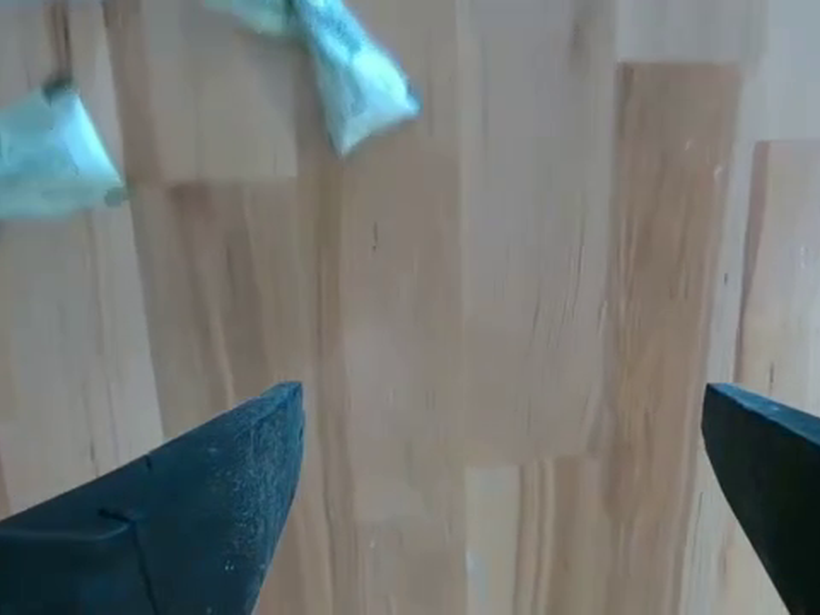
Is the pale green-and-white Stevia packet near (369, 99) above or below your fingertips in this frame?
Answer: above
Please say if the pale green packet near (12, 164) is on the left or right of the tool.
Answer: left
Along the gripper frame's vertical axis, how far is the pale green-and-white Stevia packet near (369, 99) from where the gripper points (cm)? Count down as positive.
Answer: -5.6
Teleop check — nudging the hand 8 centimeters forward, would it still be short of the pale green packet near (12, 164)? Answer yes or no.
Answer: no
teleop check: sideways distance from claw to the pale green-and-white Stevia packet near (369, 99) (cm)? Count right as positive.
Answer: -3.3
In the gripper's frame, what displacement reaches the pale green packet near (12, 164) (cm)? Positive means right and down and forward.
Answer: (-12.1, -4.2, 4.4)
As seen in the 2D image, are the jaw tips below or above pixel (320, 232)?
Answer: below
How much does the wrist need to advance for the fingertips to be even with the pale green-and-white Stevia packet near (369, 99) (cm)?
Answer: 5.3
